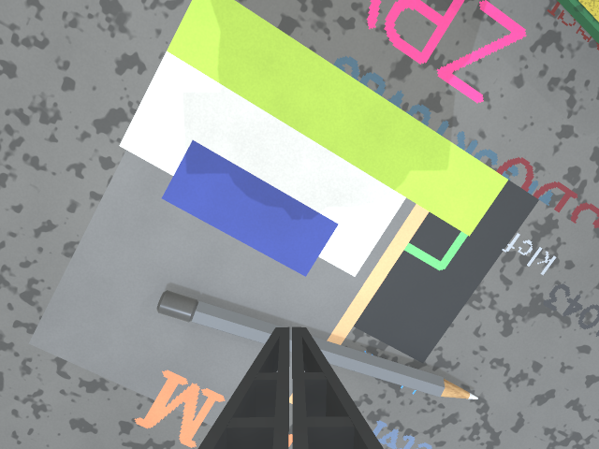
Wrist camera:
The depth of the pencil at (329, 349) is 15.4cm.
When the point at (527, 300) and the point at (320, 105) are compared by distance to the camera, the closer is the point at (320, 105).
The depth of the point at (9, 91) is 13.3cm.
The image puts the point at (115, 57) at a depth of 13.3cm.
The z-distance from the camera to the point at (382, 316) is 16.1cm.
